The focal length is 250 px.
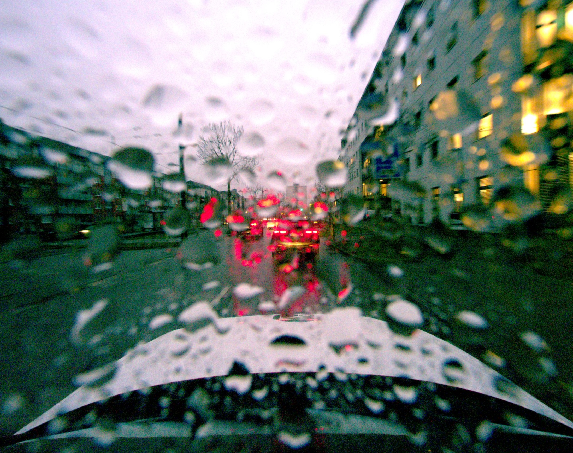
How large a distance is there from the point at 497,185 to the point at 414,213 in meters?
10.8

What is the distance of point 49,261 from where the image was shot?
9913mm

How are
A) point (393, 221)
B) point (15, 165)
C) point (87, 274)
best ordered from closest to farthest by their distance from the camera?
point (87, 274), point (393, 221), point (15, 165)

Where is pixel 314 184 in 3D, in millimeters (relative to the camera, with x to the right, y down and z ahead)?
(7133, -10455, 63005)

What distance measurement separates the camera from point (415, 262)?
7860mm

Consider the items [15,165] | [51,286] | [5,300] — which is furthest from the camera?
[15,165]

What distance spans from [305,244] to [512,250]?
267 inches

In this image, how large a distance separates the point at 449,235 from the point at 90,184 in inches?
2400

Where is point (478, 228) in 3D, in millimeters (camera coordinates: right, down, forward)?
(11459, 100, 14933)

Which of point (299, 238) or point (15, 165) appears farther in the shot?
point (15, 165)

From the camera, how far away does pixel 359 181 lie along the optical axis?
47298 mm

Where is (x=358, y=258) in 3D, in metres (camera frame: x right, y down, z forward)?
(2.64, 1.16, 9.27)

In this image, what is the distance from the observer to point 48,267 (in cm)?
845

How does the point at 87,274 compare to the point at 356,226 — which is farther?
the point at 356,226

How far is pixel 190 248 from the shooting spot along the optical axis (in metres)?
14.0

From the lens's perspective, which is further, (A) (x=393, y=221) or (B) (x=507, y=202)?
(A) (x=393, y=221)

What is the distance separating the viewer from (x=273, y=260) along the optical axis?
8.95 m

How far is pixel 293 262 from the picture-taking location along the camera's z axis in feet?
29.5

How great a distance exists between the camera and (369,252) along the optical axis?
32.1 ft

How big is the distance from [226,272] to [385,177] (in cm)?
652

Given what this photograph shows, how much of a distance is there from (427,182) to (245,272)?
766 inches

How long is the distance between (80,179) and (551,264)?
2541 inches

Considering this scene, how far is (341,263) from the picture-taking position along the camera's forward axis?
882cm
